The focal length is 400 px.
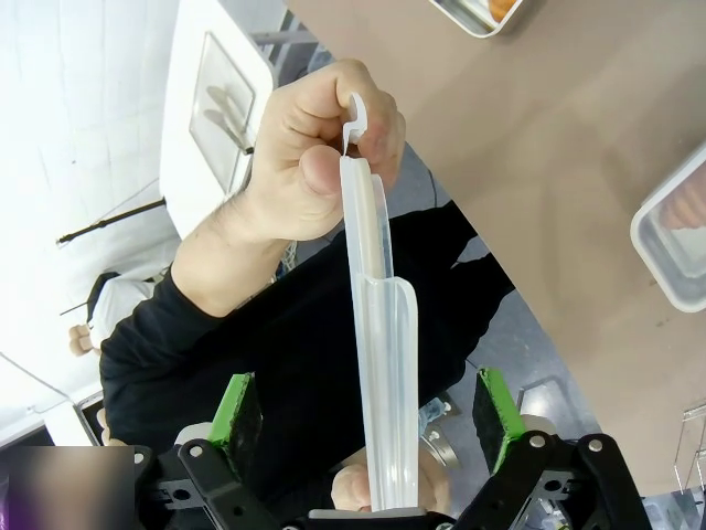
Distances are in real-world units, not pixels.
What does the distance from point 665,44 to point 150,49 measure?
202.1cm

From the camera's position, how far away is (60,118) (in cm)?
151.6

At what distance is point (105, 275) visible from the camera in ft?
8.694

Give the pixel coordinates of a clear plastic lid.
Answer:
(381, 330)

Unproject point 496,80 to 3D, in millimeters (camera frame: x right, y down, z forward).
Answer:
(184, -237, 453)

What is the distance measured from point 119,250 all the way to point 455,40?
2913 millimetres

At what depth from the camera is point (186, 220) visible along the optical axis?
5.170ft

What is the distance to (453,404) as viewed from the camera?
85.27 inches

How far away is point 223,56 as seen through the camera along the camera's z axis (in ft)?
2.982

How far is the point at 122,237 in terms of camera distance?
2595 millimetres

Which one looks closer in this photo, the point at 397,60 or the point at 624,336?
the point at 624,336

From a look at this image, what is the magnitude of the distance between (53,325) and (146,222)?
137.7cm

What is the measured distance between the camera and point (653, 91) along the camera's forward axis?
0.313 metres

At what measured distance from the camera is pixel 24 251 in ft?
6.470

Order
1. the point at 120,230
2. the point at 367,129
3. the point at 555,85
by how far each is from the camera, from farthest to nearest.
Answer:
the point at 120,230 → the point at 555,85 → the point at 367,129

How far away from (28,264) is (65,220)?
0.476 meters

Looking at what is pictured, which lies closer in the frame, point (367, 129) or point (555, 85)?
point (367, 129)

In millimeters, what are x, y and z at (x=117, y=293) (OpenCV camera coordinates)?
(-1620, 189, 2418)
